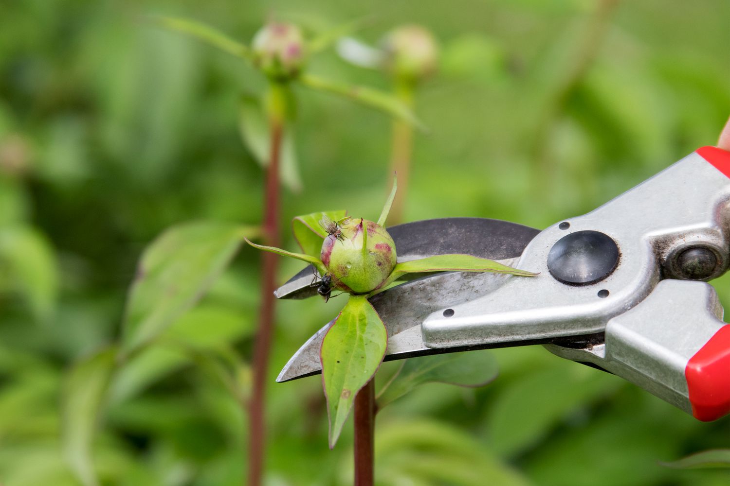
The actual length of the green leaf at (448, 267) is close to 0.043m.
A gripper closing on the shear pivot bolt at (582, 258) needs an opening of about 0.021m.
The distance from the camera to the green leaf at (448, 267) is 0.311m.
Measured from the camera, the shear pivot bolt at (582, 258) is 0.351m away.
